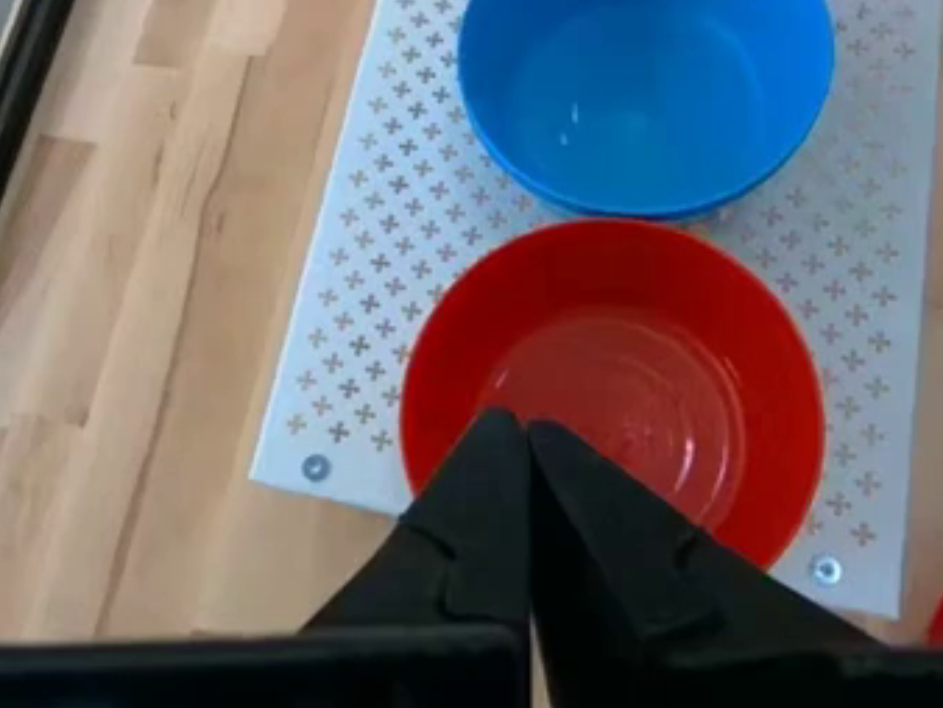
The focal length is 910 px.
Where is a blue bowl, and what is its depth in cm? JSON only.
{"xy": [645, 48], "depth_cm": 33.4}
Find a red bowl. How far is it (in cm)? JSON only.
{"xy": [606, 330], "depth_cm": 29.3}
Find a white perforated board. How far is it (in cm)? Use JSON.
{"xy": [422, 207], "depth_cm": 34.0}
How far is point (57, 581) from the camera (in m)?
0.456
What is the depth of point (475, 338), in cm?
28.6
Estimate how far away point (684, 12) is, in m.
0.334
